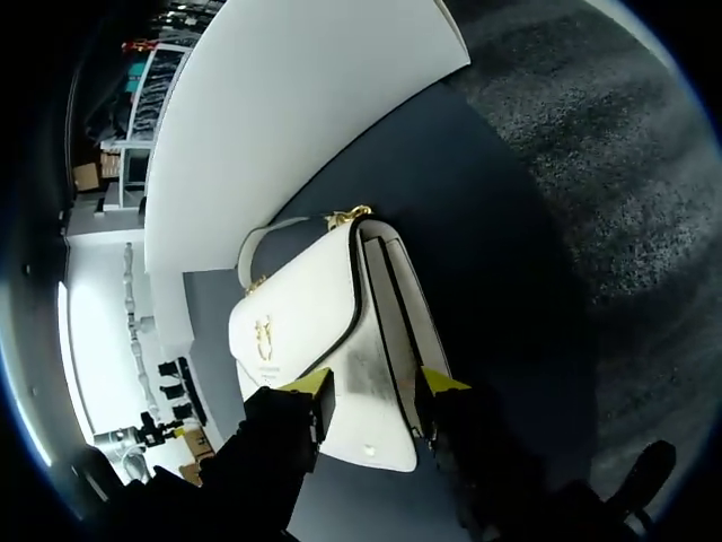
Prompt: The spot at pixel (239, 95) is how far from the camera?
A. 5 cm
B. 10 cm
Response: B.

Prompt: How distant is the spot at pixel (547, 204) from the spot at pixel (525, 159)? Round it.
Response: 3 cm

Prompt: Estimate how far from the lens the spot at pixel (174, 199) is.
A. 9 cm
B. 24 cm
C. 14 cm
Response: C.

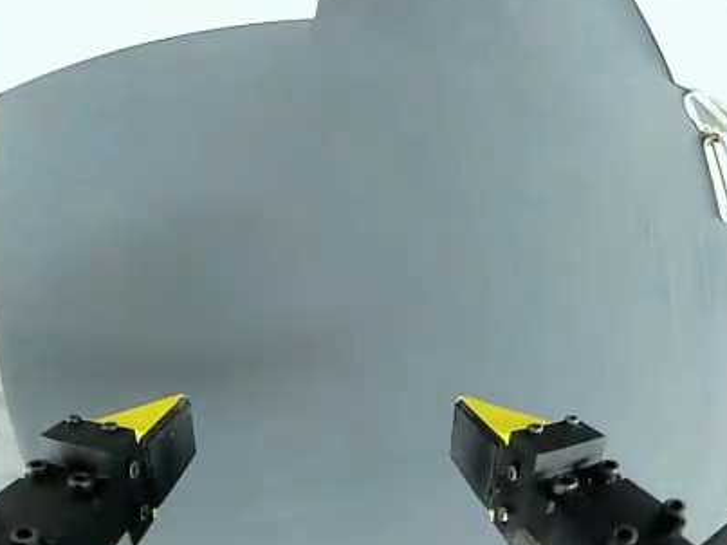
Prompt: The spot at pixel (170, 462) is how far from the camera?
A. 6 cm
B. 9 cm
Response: B.

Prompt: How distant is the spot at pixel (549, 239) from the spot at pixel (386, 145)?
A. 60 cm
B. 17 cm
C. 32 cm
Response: B.

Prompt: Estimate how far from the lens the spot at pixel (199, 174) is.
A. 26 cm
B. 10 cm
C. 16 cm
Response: A.

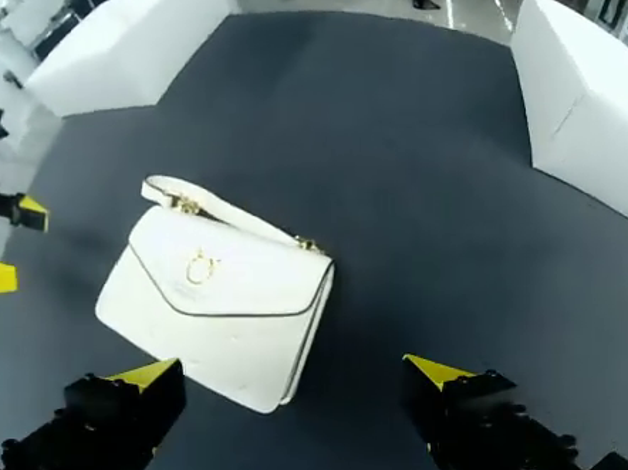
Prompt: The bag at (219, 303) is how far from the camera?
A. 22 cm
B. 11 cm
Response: A.

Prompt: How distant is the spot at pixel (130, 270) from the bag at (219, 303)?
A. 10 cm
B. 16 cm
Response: A.

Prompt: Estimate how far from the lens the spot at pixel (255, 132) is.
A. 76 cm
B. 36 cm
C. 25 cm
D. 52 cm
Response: B.

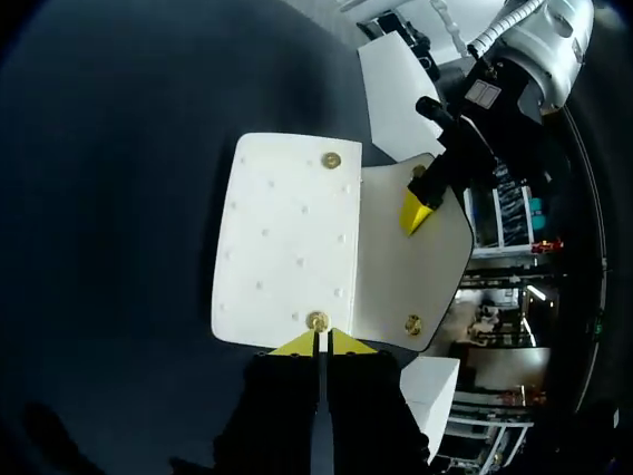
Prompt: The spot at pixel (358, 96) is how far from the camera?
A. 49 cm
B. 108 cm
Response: A.

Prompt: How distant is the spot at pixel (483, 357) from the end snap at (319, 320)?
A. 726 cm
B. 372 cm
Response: B.

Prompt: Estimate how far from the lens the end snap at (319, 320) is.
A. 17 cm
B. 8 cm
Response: A.

